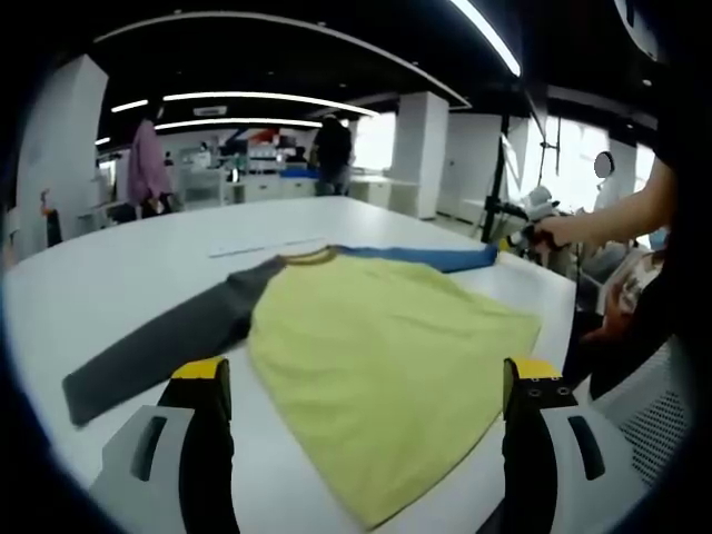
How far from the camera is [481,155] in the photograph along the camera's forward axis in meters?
4.004

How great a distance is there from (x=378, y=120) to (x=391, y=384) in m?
5.686

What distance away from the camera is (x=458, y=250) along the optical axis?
1.922 ft

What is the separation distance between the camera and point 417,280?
39.9 cm

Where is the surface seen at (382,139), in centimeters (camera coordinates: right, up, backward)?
(37.2, 275.6, -479.1)

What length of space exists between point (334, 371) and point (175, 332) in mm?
208

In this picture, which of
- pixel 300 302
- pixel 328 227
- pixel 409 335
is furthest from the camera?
pixel 328 227

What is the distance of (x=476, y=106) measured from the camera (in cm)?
374.5

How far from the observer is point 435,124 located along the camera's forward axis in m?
3.830

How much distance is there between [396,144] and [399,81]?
1327 mm

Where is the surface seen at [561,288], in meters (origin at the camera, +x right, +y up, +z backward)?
(0.479, -0.064, -0.428)

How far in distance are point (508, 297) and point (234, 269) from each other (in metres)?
0.514

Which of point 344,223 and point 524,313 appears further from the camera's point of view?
point 344,223

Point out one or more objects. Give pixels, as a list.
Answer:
- white table (100,278)

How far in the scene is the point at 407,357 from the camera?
0.771 feet

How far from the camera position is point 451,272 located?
18.39 inches

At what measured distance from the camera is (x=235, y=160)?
4483 millimetres

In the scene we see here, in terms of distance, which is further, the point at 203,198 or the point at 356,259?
the point at 203,198
